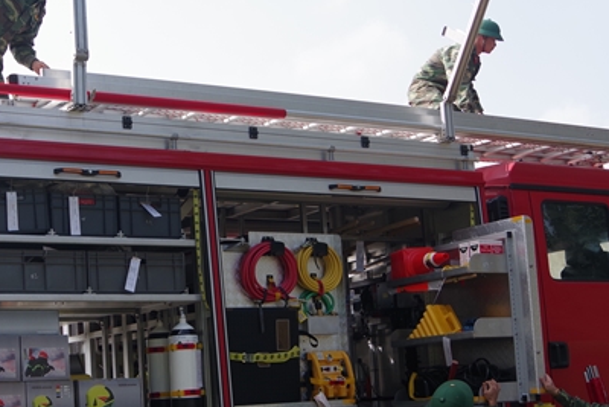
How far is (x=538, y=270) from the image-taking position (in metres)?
8.04

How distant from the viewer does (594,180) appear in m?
8.61

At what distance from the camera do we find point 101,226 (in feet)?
21.2

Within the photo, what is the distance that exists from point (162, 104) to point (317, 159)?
1.16m

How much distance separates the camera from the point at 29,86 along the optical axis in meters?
6.25

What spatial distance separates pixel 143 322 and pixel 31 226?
51.4 inches

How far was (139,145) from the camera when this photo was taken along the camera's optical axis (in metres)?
6.63

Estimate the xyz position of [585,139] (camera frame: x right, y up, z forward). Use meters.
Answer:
(2.15, 0.49, 8.91)

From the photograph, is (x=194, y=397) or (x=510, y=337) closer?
(x=194, y=397)

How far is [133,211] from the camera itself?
6.59m

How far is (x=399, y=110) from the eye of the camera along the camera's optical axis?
25.7 ft

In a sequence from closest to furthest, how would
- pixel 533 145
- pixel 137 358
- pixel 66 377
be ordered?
1. pixel 66 377
2. pixel 137 358
3. pixel 533 145

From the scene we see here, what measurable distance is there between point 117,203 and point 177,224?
0.41 m

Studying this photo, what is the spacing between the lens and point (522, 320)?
7660 millimetres

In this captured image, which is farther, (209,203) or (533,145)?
(533,145)

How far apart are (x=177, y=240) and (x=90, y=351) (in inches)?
65.5

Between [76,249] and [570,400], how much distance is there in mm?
3437

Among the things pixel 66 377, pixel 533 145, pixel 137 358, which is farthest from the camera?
pixel 533 145

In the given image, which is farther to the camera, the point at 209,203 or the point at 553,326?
the point at 553,326

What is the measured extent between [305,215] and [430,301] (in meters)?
1.07

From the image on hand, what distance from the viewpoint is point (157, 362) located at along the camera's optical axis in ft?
21.9

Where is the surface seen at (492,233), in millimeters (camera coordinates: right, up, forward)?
(1264, -209, 7741)

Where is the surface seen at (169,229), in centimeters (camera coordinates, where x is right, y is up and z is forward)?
(-81, -15, 671)
